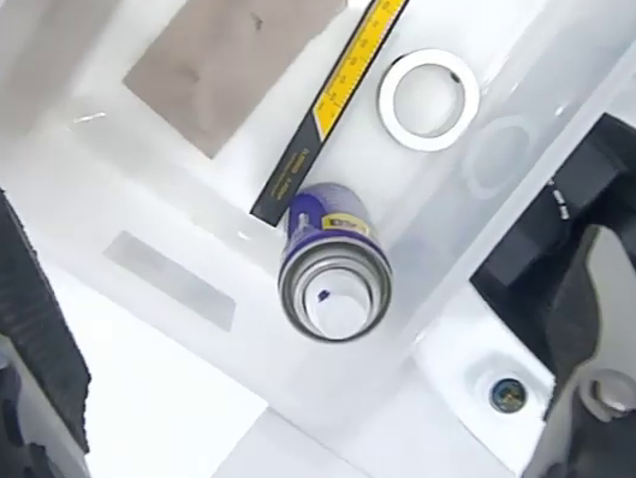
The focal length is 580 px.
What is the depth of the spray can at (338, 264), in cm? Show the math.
Actual size ≈ 4.0 cm
Opposite edges: (280, 264), (388, 264)
Apparent size = 388 - 280 = 108 px
Distance = focal length * actual size / apparent size = 580 * 4.0 / 108 = 21.5 cm
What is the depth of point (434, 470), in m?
1.147
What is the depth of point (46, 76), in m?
0.258
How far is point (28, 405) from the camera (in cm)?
8.5
